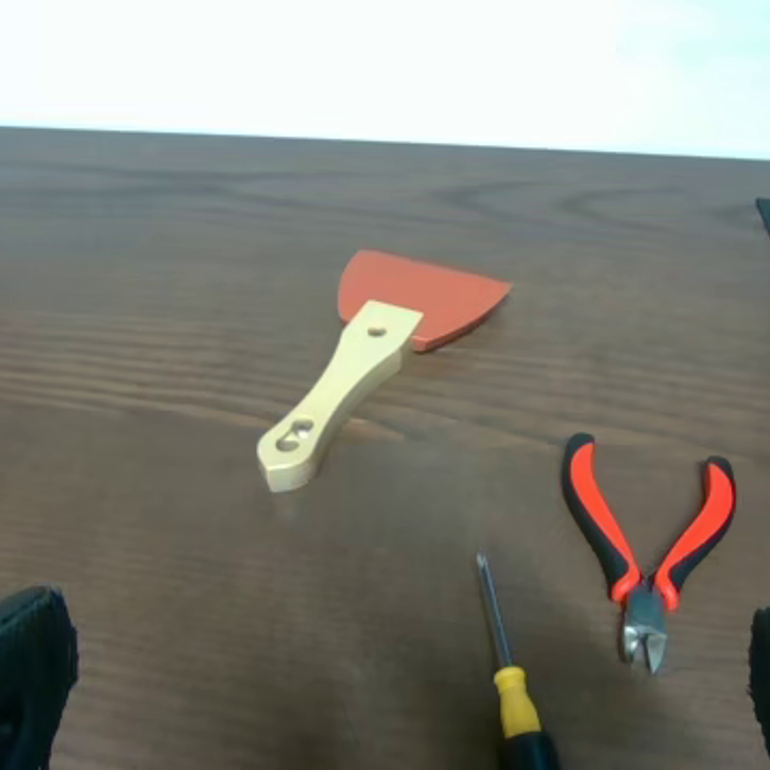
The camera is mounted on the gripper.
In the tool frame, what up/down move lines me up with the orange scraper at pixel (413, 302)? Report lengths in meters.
down 0.056
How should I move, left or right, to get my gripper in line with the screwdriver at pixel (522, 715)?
right
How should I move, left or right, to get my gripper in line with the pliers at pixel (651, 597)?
right
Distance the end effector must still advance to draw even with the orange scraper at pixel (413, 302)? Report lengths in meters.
0.297
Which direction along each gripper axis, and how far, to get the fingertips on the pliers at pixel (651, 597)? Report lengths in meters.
right 0.087, then down 0.108, then forward 0.123
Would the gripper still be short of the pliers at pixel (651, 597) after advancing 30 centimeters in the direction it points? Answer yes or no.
no
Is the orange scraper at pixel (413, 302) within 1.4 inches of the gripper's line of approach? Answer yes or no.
no
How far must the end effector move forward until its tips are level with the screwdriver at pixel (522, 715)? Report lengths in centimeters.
8.0
